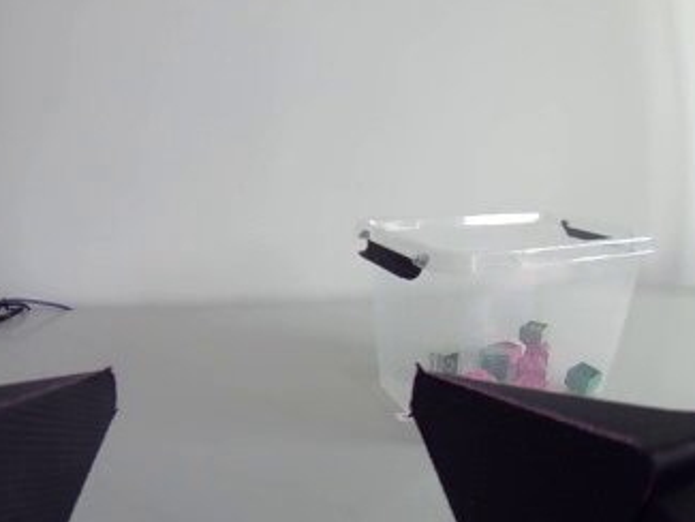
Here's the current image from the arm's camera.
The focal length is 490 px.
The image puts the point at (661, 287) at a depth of eighty-seven centimetres.
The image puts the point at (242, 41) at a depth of seventy-one centimetres.
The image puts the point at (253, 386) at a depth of fifty-two centimetres.
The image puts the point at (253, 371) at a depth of fifty-five centimetres.
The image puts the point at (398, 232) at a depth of fifty-one centimetres.
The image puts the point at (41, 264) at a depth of seventy-two centimetres.
